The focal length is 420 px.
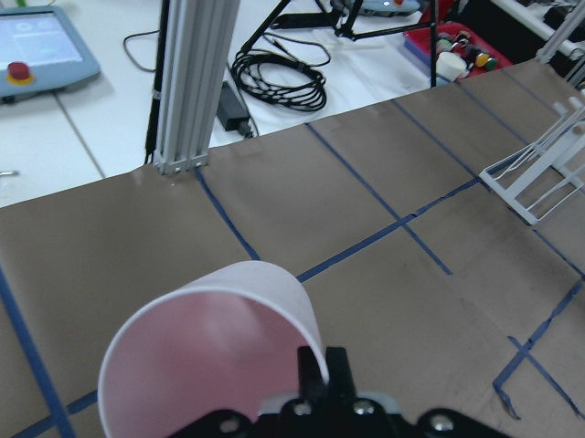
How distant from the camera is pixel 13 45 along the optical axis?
69.6 cm

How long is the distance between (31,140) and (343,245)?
0.483m

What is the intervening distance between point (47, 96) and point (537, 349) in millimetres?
834

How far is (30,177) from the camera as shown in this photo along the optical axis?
0.587 metres

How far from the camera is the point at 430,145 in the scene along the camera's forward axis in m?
0.807

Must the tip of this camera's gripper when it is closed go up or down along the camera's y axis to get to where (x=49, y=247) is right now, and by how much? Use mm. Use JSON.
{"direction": "up", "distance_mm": 29}

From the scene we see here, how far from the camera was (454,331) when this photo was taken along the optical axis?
550 millimetres

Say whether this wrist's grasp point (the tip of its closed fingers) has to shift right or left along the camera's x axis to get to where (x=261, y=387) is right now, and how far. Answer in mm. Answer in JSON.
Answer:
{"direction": "left", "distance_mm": 28}

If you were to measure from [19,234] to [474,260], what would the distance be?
0.602m

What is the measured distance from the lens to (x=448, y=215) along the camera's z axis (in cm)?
69.3

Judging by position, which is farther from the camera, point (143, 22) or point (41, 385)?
point (143, 22)

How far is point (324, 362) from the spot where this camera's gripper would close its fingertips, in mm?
25

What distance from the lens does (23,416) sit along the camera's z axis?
353 millimetres

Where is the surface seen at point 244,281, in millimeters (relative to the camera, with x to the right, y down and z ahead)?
(-19, 24, 164)

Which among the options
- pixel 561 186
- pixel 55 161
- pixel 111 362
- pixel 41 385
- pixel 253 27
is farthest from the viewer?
pixel 253 27

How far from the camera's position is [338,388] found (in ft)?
0.419

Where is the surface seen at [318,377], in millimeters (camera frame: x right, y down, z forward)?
(7, 49, 134)

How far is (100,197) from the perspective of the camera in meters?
0.508

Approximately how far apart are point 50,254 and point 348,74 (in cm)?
80.7

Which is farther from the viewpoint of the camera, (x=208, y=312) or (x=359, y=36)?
(x=359, y=36)

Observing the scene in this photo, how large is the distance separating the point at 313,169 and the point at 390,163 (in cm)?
15.4

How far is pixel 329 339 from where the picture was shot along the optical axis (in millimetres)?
487

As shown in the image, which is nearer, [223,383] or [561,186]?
[223,383]

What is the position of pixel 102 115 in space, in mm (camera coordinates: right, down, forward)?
(-318, -175, 703)

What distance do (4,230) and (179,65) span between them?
25.4cm

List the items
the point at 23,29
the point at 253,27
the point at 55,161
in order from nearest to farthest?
the point at 55,161
the point at 23,29
the point at 253,27

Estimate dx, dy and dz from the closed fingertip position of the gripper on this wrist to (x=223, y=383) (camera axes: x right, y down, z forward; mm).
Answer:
(-46, 21, 42)
